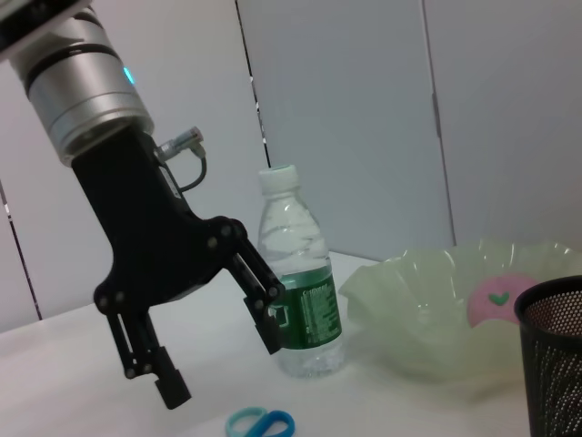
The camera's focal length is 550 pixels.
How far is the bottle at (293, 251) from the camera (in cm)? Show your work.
True span ≈ 17.6 cm
Endpoints: (279, 167), (314, 376)
Span in the image = sqrt((314 - 279)^2 + (376 - 167)^2) = 212 px
Depth = focal length * true span / span in the image = 550 * 17.6 / 212 = 45.7 cm
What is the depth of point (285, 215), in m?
0.44
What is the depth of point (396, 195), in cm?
68.1
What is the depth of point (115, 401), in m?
0.49
